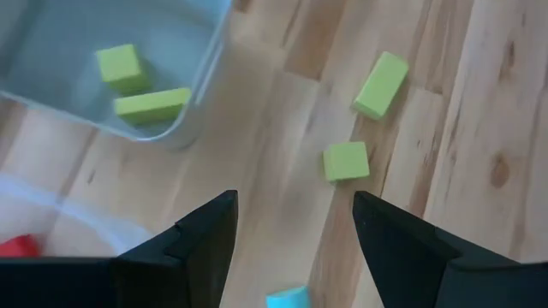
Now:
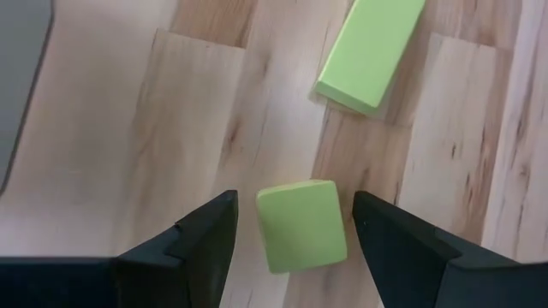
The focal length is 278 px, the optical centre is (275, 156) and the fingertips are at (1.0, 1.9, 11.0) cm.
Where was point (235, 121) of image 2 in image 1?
[312, 117]
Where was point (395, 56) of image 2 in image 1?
[392, 94]
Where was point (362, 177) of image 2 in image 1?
[372, 150]
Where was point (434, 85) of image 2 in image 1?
[410, 111]
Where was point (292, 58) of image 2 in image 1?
[342, 90]
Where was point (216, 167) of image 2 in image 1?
[301, 138]
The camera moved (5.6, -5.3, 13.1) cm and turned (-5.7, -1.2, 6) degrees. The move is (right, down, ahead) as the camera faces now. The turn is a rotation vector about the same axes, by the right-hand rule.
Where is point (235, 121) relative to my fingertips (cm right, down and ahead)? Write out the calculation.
Same point in image 1: (312, 117)
Lens distortion: small
Without the rotation = (312, 117) rotated by (5.7, 1.2, -6) degrees = (313, 84)
Parallax in x = 313 - 235 = 78 px
Pixels from centre = 313 - 275 = 38 px
Depth = (focal length × move right - pixels from centre × move ahead) / parallax = (278 × 5.6 - 38 × 13.1) / 78 = (1556.8 - 497.8) / 78 = 1059 / 78 = 13.6 cm
Right of the camera = (x - centre x) × depth / focal length = (235 - 275) × 13.6 / 278 = -2.0 cm
Down from the camera = (y - centre y) × depth / focal length = (121 - 156) × 13.6 / 278 = -1.7 cm
Offset = (right, down, depth) - fingertips = (-2.0, -1.7, 13.6) - (1.0, 1.9, 11.0) = (-3.0, -3.6, 2.6) cm
Between the fingers? no
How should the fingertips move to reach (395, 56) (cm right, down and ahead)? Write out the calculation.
Same point in image 1: (392, 94)
Lens distortion: small
Without the rotation = (392, 94) rotated by (5.7, 1.2, -6) degrees = (394, 51)
Parallax in y = 51 - 56 = -5 px, too small to triangulate
Depth by eye ≈ 12.4 cm
Right of the camera = (x - centre x) × depth / focal length = (395 - 275) × 12.4 / 278 = 5.4 cm
Down from the camera = (y - centre y) × depth / focal length = (56 - 156) × 12.4 / 278 = -4.5 cm
Offset = (right, down, depth) - fingertips = (5.4, -4.5, 12.4) - (1.0, 1.9, 11.0) = (4.4, -6.4, 1.4) cm
Between the fingers? no
